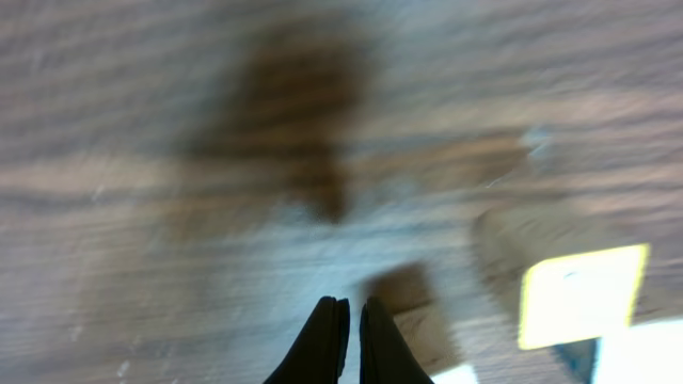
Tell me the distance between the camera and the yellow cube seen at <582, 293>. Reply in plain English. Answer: 95 millimetres from the camera.
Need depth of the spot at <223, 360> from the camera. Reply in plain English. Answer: Roughly 136 millimetres from the viewpoint.
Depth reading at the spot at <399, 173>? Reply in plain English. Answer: 111 millimetres.
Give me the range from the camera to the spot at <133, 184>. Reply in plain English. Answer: Close to 107 millimetres.
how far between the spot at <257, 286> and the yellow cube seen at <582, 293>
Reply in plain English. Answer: About 101 millimetres, straight-line.
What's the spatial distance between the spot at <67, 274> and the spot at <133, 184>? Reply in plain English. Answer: It comes to 44 millimetres.
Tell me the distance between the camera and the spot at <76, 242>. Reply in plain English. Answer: The spot at <76, 242> sits about 113 millimetres away.
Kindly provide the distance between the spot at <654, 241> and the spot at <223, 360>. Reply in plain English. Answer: Close to 170 millimetres.
